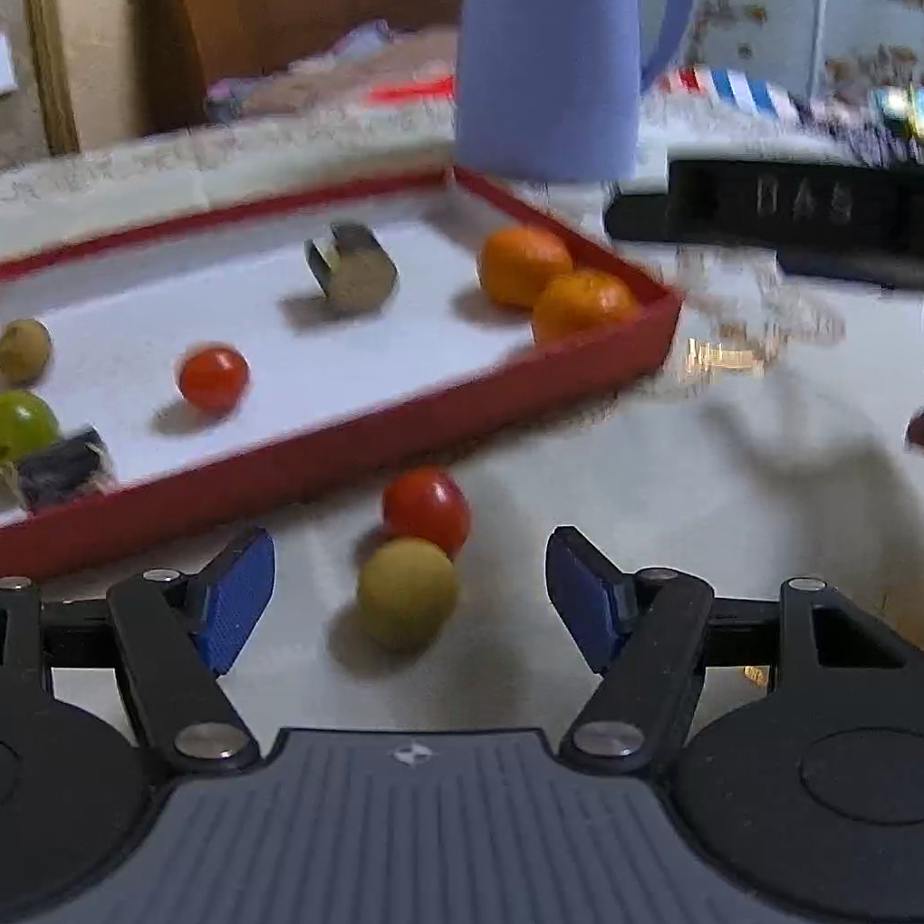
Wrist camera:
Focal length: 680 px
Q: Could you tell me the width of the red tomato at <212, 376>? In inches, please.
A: 1.1 in
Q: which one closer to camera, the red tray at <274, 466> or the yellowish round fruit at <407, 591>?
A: the yellowish round fruit
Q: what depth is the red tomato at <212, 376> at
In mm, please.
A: 240 mm
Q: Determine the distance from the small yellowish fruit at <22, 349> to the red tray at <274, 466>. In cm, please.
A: 14.6 cm
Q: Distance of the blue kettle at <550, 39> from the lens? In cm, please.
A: 43.0 cm
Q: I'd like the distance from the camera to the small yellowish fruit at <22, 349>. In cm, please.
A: 25.9 cm
